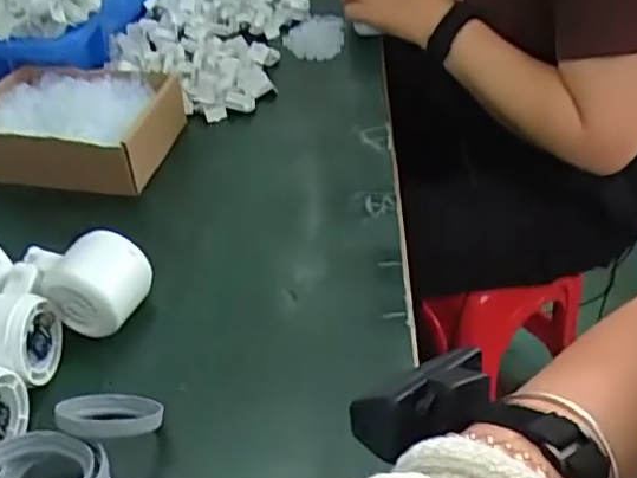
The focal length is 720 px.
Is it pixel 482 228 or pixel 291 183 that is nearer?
pixel 291 183

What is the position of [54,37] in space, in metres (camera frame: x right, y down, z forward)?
(-0.258, -0.197, 0.721)

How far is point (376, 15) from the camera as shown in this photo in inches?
33.23

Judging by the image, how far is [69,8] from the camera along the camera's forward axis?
0.720 meters

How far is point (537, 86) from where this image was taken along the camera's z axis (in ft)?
2.336

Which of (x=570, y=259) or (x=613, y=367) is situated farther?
(x=570, y=259)

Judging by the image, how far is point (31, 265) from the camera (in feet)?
1.601

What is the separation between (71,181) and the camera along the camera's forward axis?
64.0cm

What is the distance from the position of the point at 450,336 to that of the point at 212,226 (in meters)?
0.538

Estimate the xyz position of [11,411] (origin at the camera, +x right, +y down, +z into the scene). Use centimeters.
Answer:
(-18.0, 10.1, 42.2)

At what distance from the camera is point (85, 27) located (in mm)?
742

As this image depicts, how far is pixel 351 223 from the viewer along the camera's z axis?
0.574 meters

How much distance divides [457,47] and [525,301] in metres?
0.455

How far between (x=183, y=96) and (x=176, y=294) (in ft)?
0.878

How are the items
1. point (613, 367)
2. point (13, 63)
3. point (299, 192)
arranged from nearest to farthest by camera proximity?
point (613, 367) → point (299, 192) → point (13, 63)

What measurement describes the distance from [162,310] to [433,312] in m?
0.524

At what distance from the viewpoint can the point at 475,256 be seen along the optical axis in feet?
2.809

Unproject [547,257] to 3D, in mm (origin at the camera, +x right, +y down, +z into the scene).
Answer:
(286, 23, 886)

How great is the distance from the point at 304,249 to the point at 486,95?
0.323 metres

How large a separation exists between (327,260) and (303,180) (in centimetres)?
10.7

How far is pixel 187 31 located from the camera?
85.6 centimetres

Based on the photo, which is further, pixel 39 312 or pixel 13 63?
pixel 13 63

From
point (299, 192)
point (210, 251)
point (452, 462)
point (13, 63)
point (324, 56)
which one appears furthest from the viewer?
point (324, 56)
